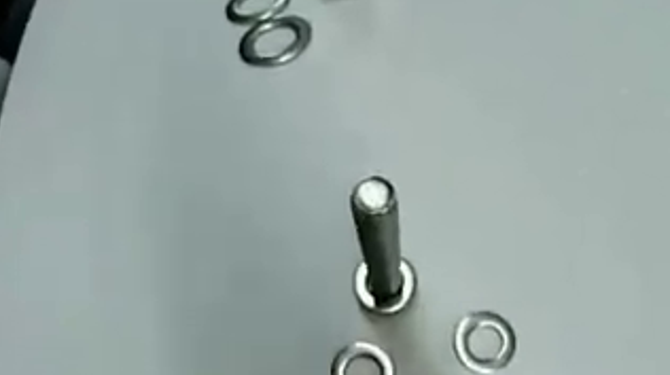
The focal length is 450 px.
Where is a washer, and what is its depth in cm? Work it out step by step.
Pixel: (361, 350)
Opposite edges: (331, 373), (395, 373)
Size in the image = 395 − 331 = 64 px
Actual size ≈ 2.0 cm
Depth = focal length × actual size / size in the image = 450 × 2.0 / 64 = 14.1 cm
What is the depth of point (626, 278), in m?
0.143
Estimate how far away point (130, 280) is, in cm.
14.7
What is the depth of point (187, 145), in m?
0.173
